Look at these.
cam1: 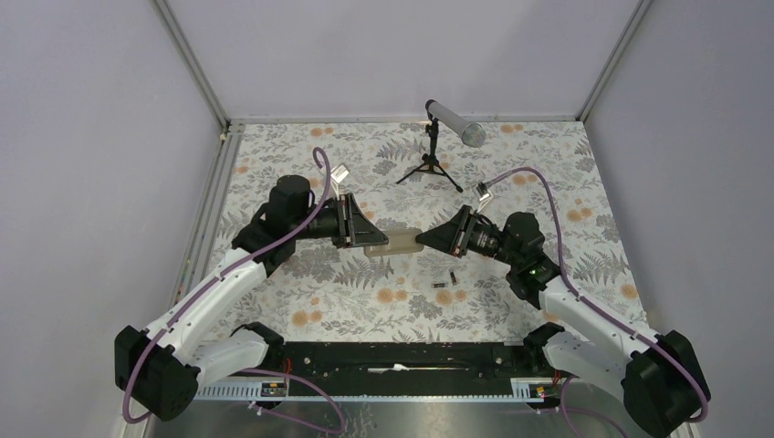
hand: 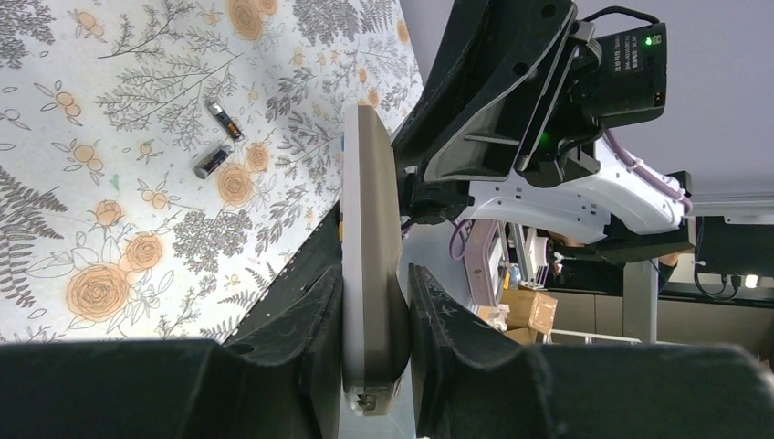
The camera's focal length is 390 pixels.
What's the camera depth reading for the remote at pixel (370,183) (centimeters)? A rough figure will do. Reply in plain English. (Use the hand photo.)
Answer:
15 cm, roughly.
